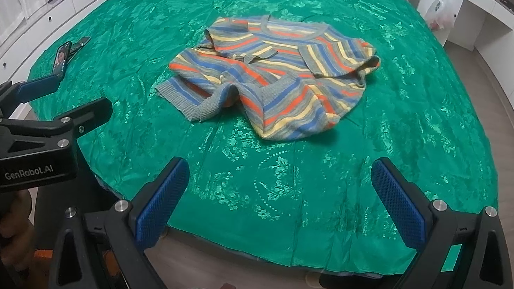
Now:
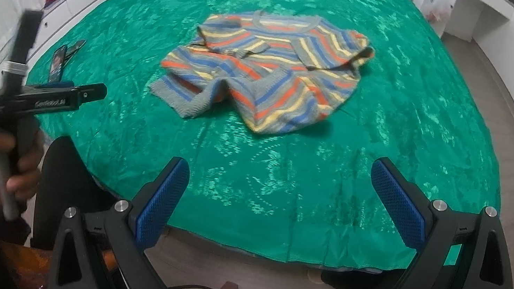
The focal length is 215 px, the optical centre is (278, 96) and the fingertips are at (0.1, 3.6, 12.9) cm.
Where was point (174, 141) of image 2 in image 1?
[180, 144]
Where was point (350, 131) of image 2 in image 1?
[355, 139]
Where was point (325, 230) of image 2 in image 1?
[328, 235]
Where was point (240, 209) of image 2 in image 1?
[246, 213]
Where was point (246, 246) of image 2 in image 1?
[250, 250]
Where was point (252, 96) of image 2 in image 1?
[261, 102]
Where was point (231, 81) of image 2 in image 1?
[240, 87]
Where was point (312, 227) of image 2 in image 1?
[316, 233]
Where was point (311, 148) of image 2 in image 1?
[318, 156]
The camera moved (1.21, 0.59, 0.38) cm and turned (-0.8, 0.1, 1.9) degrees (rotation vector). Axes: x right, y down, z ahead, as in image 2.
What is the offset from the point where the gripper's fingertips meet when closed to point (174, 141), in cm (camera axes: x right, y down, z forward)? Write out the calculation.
In image 1: (180, 144)
Lens distortion: too large to triangulate
Estimated depth ~ 29.9 cm
Right of the camera ~ -16.1 cm
Down from the camera ~ 6.8 cm
From the fingertips = (right, down, depth) - fingertips = (-16.1, 6.8, 29.9) - (0.1, 3.6, 12.9) = (-16.2, 3.2, 17.0) cm
Is that point where the fingertips would close? no
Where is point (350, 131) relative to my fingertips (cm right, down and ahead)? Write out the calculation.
In image 1: (355, 139)
Lens distortion: small
Without the rotation = (355, 139) rotated by (0.8, -0.1, -1.9) degrees = (356, 133)
Parallax in x = 356 - 350 = 6 px, too small to triangulate
Estimated depth ~ 31.8 cm
Right of the camera ~ 11.1 cm
Down from the camera ~ 5.3 cm
From the fingertips = (right, down, depth) - fingertips = (11.1, 5.3, 31.8) - (0.1, 3.6, 12.9) = (11.0, 1.7, 18.9) cm
Is that point where the fingertips would close? no
